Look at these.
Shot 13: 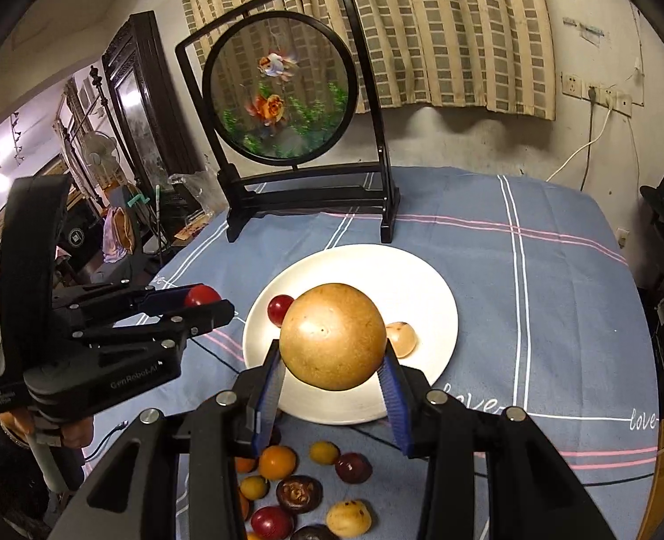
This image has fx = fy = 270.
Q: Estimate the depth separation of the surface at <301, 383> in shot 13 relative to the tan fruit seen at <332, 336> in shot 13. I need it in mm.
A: Roughly 190mm
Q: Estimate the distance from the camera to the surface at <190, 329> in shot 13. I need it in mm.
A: Roughly 141mm
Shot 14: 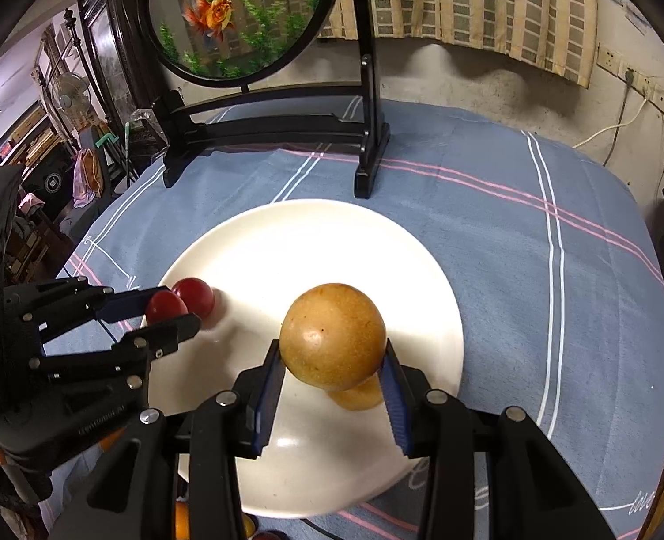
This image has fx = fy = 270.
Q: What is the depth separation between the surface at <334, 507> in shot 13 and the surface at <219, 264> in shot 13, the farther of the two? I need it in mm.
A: Roughly 338mm
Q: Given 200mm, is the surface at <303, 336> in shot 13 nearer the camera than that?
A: Yep
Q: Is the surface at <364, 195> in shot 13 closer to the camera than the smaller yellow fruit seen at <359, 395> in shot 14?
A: Nope
